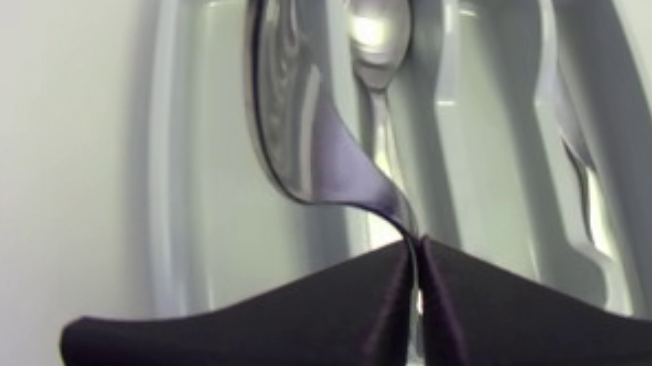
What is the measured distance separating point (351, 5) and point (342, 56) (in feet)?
0.22

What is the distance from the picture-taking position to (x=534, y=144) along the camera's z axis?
0.28m

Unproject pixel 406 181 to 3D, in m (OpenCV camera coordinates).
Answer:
(0.044, 0.000, 0.272)

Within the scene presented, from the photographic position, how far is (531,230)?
274mm

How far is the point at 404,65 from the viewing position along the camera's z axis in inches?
11.44

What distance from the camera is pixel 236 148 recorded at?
0.869ft

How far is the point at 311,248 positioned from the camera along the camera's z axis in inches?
10.05

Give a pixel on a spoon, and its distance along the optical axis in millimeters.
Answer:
(379, 20), 280 millimeters

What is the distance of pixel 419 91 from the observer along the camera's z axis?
0.28 m

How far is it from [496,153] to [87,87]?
245mm

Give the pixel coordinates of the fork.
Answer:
(285, 12)

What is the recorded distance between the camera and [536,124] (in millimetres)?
276

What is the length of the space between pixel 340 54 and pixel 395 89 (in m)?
0.07

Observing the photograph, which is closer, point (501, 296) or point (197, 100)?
point (501, 296)

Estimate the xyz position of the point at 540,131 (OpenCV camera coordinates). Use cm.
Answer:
(12.5, -2.9, 27.3)

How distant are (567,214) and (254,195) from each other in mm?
172

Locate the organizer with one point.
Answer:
(183,190)

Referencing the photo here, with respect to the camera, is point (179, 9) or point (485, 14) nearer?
point (179, 9)

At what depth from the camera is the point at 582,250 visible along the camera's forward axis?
24.4cm
